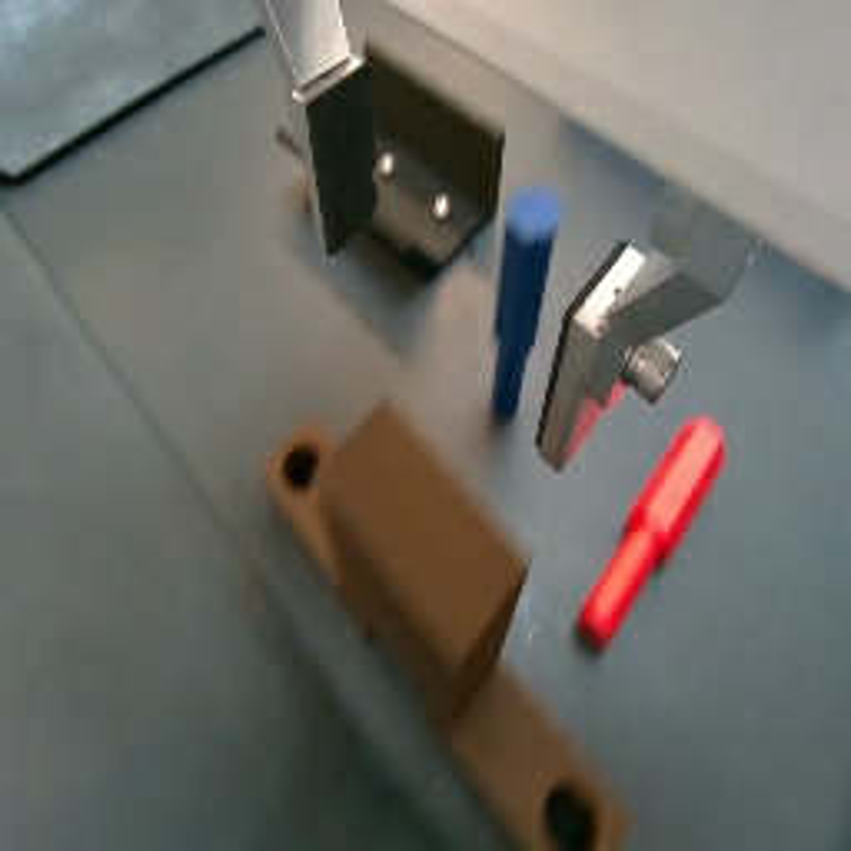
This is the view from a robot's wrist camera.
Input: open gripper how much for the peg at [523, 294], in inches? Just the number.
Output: 0.7
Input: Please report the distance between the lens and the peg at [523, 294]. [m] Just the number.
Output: 0.217
